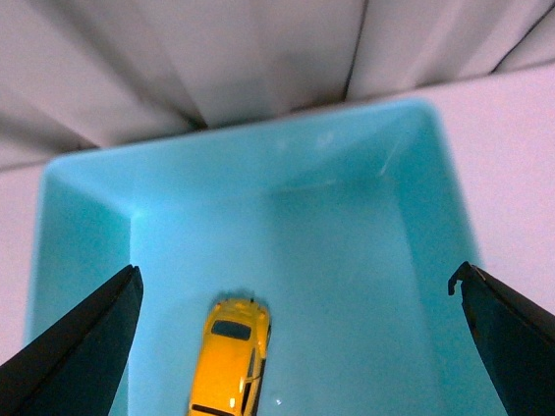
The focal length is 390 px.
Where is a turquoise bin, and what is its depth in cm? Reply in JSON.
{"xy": [324, 215], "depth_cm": 30.9}
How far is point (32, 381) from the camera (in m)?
0.063
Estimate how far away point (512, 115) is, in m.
0.316
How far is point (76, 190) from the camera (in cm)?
25.9
